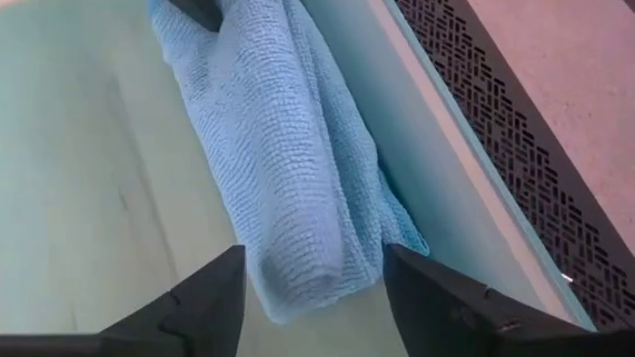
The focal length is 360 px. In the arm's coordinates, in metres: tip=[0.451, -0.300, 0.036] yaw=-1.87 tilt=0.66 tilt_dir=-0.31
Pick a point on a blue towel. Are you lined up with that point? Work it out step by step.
Blue towel: pixel (269, 139)
Going straight down, the gripper lands at: (314, 258)
Error right in the image ≈ -0.015 m
Error up in the image ≈ 0.041 m
Image right, in the arm's axes = (cos(yaw), sin(yaw)) = (cos(-1.87), sin(-1.87)) = (-0.295, -0.956)
Image up, in the arm's axes = (-sin(yaw), cos(yaw)) = (0.956, -0.295)
Move = error right * image right + error up * image up = -0.015 * (-0.295, -0.956) + 0.041 * (0.956, -0.295) = (0.044, 0.002) m
New position = tip + move = (0.451, -0.300) + (0.044, 0.002) = (0.495, -0.298) m
Length of the move = sqrt(0.044^2 + 0.002^2) = 0.044 m
Lined up (within 0.02 m)? 0.044 >= 0.02, so no
